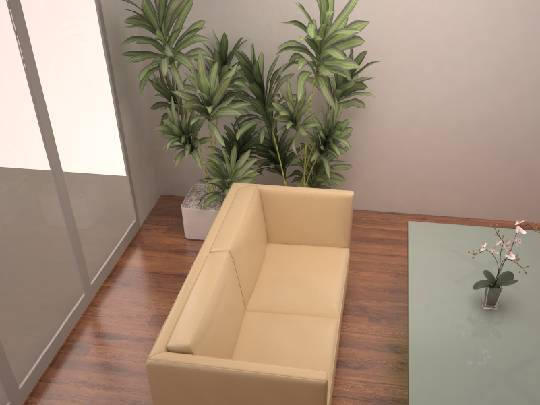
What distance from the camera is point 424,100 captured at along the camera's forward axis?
4.81m

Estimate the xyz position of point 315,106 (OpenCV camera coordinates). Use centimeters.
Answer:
(38, -78, 501)

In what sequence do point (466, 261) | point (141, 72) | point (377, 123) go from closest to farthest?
point (466, 261), point (141, 72), point (377, 123)

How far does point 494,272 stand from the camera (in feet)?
12.0

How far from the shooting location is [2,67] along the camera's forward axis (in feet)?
10.5

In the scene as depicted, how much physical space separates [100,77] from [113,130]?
1.42 ft

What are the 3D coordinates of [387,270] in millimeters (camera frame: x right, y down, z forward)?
(915, 532, 4622)

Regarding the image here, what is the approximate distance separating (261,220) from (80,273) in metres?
1.34

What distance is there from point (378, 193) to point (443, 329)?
221cm

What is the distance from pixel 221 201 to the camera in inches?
198

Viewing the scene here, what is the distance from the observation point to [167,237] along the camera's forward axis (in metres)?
5.09

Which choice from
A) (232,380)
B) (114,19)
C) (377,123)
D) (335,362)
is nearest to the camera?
(232,380)

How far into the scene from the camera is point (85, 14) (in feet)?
13.4

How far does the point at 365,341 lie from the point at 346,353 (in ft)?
0.60

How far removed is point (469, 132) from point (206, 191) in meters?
2.23

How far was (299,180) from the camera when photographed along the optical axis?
4854mm

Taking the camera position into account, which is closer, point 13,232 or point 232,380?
point 232,380

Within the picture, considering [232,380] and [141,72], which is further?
[141,72]

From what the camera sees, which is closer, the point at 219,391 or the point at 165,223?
the point at 219,391

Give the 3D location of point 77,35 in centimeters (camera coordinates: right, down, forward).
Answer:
(-125, -109, 399)

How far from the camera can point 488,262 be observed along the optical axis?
148 inches

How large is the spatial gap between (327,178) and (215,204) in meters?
0.96

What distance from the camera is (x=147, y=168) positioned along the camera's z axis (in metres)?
5.33
